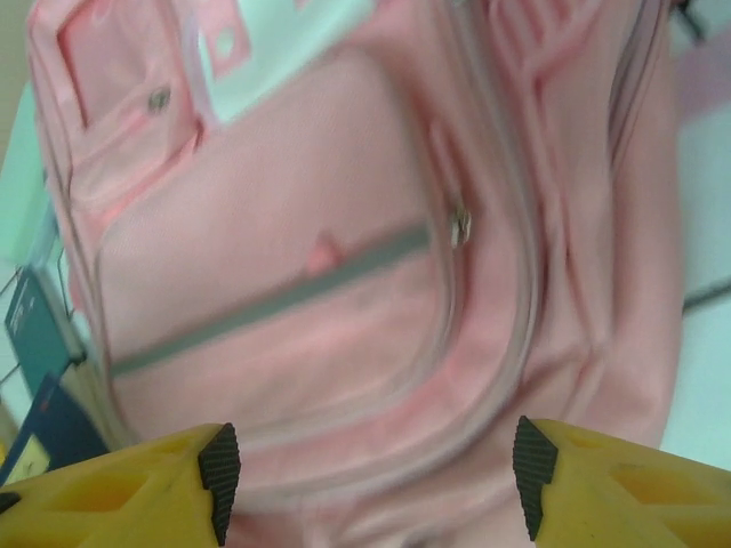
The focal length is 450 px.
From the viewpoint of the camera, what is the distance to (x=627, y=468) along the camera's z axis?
6.9 centimetres

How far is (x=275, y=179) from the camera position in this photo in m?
0.196

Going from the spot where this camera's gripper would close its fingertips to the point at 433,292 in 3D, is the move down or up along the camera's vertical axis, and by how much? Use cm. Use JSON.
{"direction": "up", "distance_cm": 2.9}

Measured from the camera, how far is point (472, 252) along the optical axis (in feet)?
0.515

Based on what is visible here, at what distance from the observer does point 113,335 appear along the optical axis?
265 mm

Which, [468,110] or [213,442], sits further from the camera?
[468,110]

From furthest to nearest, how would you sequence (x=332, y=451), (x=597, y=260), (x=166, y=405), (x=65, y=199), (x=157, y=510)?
(x=65, y=199), (x=166, y=405), (x=332, y=451), (x=597, y=260), (x=157, y=510)

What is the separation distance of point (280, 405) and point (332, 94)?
0.433 feet

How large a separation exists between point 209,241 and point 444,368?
0.436ft

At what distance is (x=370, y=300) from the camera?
17.4 centimetres

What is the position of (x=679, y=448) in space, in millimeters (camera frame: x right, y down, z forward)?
(112, 61, 160)

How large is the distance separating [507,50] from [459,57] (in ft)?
0.052

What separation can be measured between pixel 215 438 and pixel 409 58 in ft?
0.452

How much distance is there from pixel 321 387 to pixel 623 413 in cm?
11.1

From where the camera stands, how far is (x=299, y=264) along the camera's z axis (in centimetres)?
19.3

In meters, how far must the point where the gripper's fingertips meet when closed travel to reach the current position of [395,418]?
0.079

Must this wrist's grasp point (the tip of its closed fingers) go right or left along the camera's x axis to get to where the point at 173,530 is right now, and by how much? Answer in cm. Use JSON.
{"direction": "left", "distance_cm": 3.0}

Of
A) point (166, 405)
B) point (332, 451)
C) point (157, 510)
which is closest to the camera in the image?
point (157, 510)

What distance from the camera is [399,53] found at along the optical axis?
160mm

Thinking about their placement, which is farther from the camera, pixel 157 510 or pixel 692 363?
pixel 692 363

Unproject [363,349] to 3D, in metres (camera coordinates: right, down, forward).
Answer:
(-0.001, 0.028, 0.176)

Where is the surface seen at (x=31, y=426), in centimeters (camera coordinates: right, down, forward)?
(-29.6, 13.1, 39.6)

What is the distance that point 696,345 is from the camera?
6.20 inches

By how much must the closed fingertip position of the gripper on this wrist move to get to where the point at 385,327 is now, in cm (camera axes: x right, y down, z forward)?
(0.6, -1.6, 7.8)

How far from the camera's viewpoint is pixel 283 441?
0.649ft

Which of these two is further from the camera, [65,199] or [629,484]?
[65,199]

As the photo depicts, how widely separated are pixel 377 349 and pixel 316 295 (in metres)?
0.036
